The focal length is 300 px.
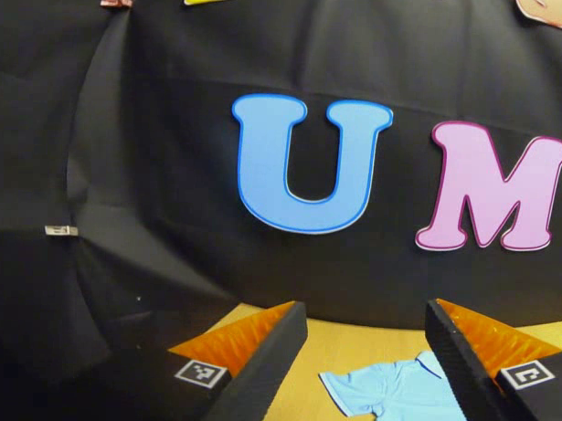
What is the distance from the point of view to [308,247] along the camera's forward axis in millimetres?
664

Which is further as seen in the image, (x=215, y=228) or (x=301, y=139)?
(x=215, y=228)

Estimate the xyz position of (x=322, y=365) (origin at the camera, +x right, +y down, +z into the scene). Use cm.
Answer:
(5.9, 40.8, 59.3)

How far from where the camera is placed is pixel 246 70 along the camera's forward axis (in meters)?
0.579

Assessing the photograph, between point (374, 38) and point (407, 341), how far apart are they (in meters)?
0.857

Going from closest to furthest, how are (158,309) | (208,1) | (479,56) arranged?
(479,56)
(208,1)
(158,309)

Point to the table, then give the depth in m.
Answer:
[323, 357], 0.629 m

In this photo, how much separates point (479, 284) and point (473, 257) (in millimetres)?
97

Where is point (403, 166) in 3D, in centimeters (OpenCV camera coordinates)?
(24.1, -9.8, 54.4)

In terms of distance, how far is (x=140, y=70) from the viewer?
2.128 feet

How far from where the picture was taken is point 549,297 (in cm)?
53.3

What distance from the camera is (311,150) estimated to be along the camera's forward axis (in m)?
0.585

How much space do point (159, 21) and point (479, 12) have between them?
0.834 m

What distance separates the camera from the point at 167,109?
656 millimetres

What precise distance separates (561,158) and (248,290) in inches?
34.35

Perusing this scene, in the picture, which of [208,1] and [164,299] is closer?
[208,1]

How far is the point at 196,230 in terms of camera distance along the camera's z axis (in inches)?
28.86

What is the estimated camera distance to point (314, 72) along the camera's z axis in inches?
21.39
